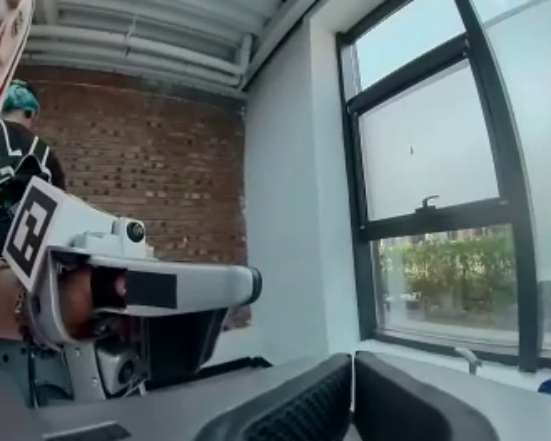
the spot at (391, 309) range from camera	1.38 metres
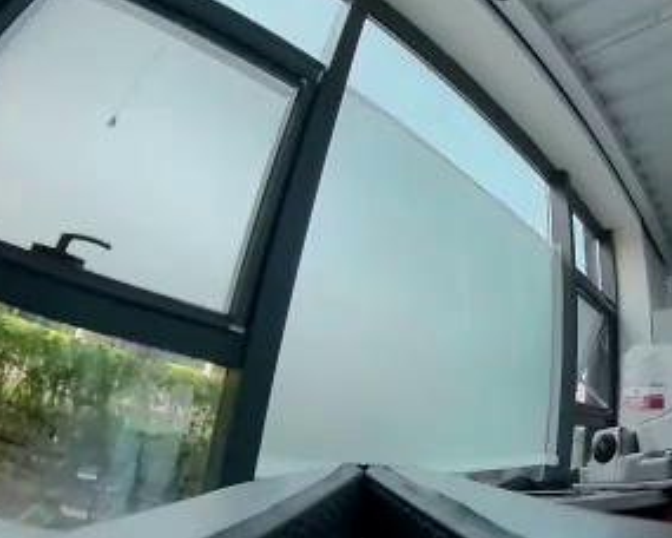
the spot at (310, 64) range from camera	1.07 metres
